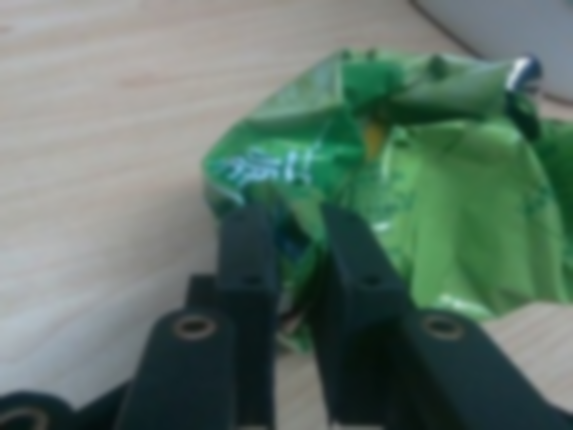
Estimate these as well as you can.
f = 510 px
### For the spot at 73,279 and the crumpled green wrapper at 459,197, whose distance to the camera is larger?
The spot at 73,279

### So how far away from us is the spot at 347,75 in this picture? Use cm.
14.1 centimetres

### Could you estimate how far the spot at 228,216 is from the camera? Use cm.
10.2 centimetres

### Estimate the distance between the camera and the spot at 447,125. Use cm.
12.8 centimetres

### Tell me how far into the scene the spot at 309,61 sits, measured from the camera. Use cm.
25.8 centimetres

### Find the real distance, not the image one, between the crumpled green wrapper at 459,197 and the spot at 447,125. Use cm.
1.8 centimetres

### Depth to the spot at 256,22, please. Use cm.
27.0 centimetres

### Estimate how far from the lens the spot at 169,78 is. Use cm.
22.9 centimetres

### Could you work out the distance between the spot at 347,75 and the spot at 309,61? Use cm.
12.3 centimetres

